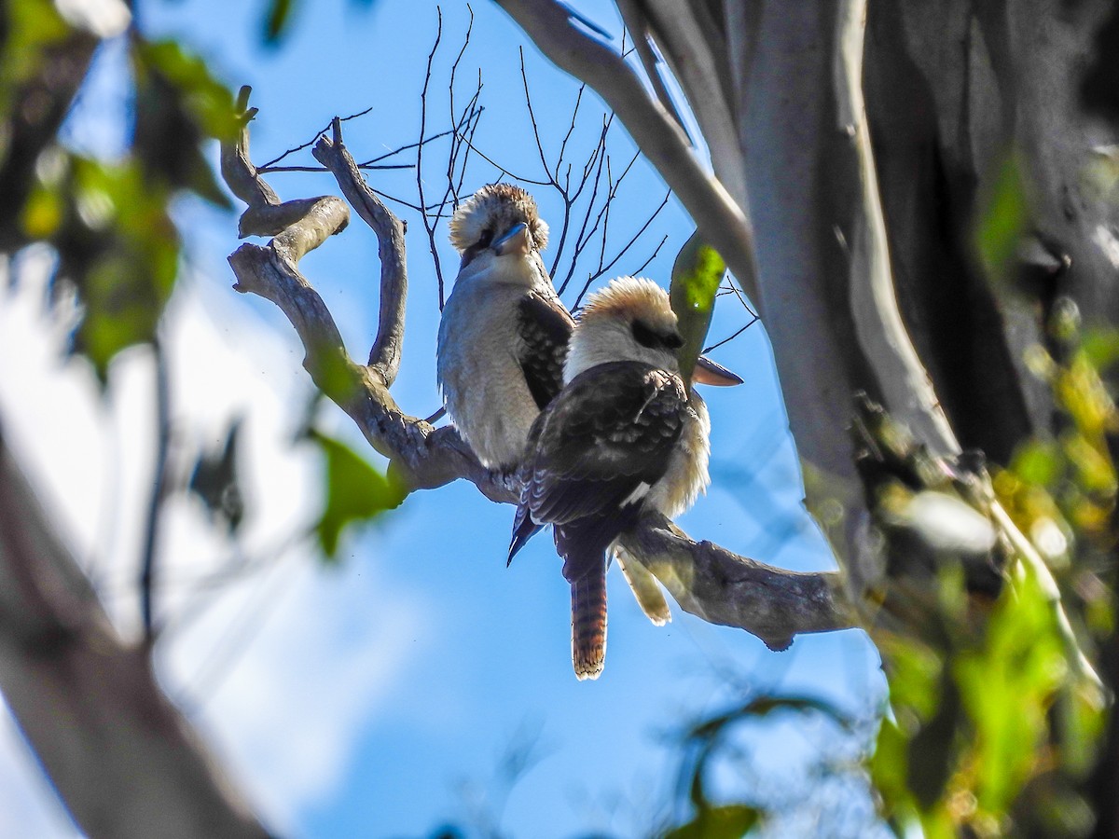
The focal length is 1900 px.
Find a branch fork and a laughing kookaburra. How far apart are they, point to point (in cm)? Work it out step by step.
Branch fork: pixel (446, 447), depth ~ 210.7 cm
Laughing kookaburra: pixel (614, 448), depth ~ 199.2 cm
Gap in the image plane ~ 18.3 cm
Depth gap = 210.7 - 199.2 = 11.5 cm
Distance = sqrt(gap in the image plane**2 + depth gap**2) = sqrt(18.3**2 + 11.5**2) = 21.6 cm
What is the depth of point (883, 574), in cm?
111.1
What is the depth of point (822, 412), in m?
1.139
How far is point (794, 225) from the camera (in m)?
1.153
